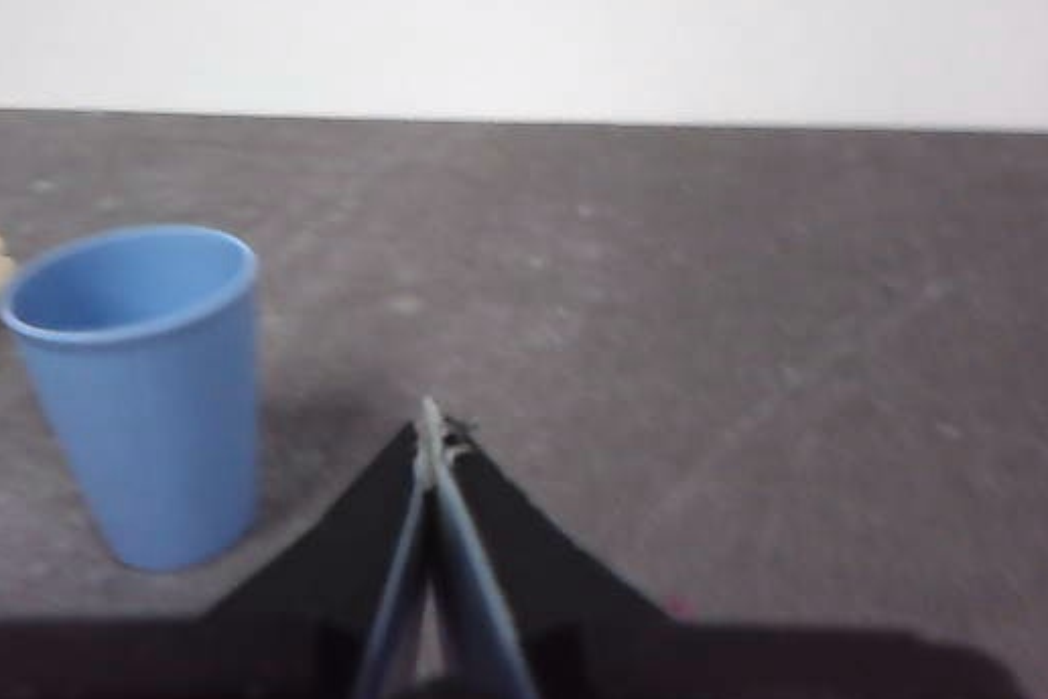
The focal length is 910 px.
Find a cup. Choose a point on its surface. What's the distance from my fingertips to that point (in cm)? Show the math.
Where the fingertips would meet: pixel (431, 444), depth ≈ 13.4 cm
Cup: pixel (102, 309), depth ≈ 34.3 cm
Ahead = object depth − fingertip depth = 34.3 − 13.4 = 20.9 cm
Right of the fingertips ≈ -12.3 cm
Down from the fingertips ≈ -1.0 cm
Total distance = √(ahead² + right² + down²) = √(20.9² + (-12.3)² + (-1.0)²) = 24.3 cm
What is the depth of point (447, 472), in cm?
11.1
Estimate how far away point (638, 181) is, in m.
0.64
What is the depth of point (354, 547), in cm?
9.2
